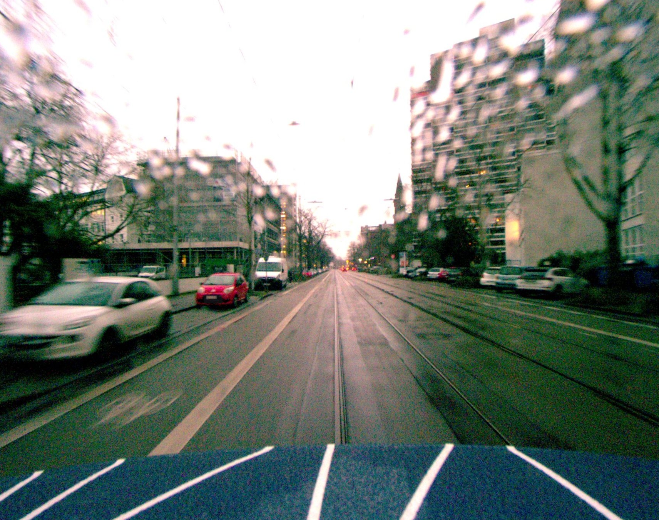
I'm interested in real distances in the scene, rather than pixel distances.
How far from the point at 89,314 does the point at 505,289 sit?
62.6ft

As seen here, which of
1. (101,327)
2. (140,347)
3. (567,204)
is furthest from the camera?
(567,204)

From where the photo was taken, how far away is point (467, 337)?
322 inches

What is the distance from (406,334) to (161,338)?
19.2 ft

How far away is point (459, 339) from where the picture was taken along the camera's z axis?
312 inches

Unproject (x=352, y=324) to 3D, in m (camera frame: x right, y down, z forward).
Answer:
(0.67, 1.90, 10.27)

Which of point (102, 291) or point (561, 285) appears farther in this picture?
point (561, 285)

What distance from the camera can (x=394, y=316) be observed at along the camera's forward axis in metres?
11.6

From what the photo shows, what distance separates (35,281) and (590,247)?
38.9 meters

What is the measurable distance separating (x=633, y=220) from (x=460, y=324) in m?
26.0

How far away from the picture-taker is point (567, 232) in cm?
3175

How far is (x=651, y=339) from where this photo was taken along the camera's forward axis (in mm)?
7880

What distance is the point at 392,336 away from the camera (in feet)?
27.2

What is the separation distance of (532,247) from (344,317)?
2867 centimetres

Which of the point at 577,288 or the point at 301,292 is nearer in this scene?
the point at 577,288

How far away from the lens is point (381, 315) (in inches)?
477

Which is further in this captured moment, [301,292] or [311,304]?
[301,292]

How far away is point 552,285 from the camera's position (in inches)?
618

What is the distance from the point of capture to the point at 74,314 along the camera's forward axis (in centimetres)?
603

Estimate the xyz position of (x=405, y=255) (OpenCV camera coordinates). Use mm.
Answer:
(12390, -585, 56765)

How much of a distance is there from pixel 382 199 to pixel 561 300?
24.2m

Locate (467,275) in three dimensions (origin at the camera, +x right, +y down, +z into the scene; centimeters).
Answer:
(1156, 136, 2933)

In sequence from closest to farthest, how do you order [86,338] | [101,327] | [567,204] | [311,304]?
[86,338] < [101,327] < [311,304] < [567,204]
